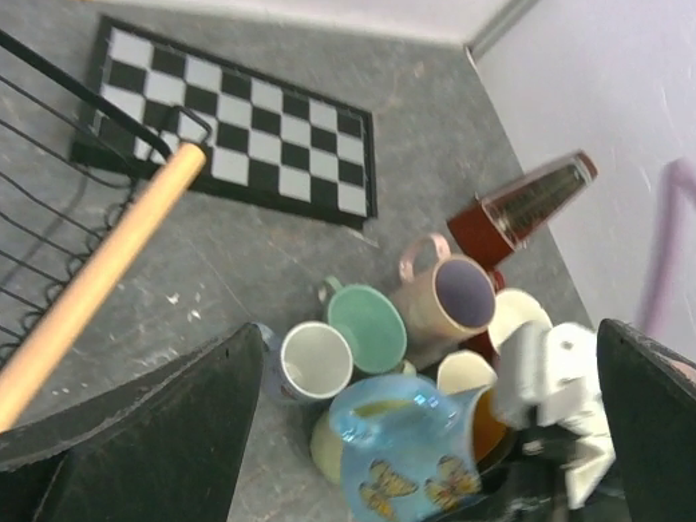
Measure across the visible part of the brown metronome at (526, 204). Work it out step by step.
Actual span ≈ 6.8 cm
Opposite edges: (510, 182), (540, 225)
Span in the image = √((540 - 510)² + (225 - 182)²) = 52 px
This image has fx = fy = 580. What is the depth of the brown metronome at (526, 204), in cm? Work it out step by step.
Depth = focal length · actual span / span in the image = 580 · 6.8 / 52 = 75.8 cm
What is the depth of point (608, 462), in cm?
24.6
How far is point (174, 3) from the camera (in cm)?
68.3
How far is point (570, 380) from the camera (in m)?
0.24
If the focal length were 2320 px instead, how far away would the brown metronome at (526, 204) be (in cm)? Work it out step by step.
Depth = focal length · actual span / span in the image = 2320 · 6.8 / 52 = 303.4 cm
